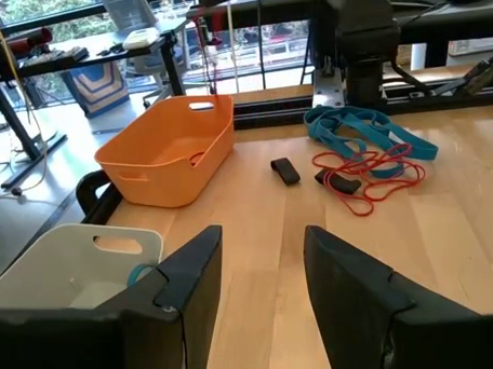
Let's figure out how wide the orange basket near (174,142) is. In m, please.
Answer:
I'd estimate 0.215 m.
